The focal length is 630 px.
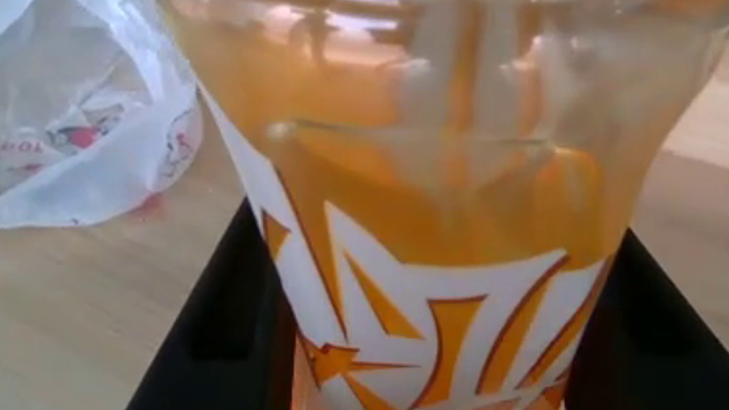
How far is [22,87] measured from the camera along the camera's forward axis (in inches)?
24.07

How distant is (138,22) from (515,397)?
0.537 meters

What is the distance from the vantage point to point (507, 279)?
0.244ft

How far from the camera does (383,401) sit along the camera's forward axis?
8.9 centimetres

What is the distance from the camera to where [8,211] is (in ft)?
1.425

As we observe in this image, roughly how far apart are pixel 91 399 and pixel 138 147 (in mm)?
209

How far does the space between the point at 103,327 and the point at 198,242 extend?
9.2cm

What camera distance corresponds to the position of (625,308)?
88mm

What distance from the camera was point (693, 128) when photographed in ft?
1.798

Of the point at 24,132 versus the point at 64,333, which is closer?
the point at 64,333

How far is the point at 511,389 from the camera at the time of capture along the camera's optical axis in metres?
0.088

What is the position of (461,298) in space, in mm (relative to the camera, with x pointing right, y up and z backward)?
(12, -11, -76)

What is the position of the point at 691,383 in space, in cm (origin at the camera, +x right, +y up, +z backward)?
(3.8, -2.1, -7.4)

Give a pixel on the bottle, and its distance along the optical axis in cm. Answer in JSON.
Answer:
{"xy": [443, 211], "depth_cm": 6.9}

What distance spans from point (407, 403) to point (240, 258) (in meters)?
0.033

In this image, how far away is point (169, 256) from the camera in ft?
1.427

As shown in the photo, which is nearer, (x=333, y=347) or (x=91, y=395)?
(x=333, y=347)

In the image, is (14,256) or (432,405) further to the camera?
(14,256)
